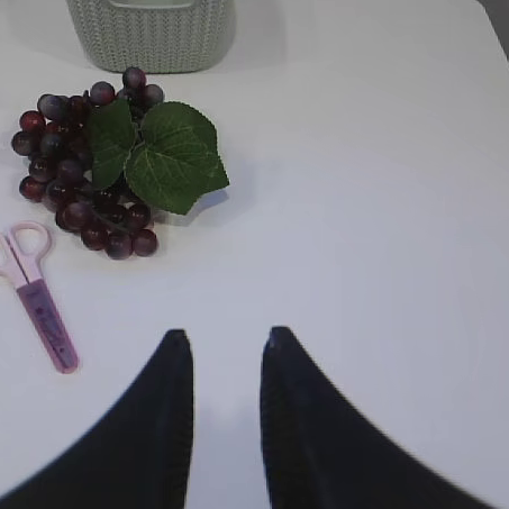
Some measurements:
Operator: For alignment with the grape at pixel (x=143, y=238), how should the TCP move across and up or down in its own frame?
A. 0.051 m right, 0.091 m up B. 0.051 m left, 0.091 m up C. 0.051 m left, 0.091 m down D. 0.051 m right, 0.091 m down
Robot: C
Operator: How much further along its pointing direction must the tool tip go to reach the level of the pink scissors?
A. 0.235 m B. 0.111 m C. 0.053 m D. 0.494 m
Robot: A
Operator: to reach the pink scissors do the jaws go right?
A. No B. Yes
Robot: A
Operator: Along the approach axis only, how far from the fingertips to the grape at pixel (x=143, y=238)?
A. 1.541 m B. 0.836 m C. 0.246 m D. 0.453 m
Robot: C
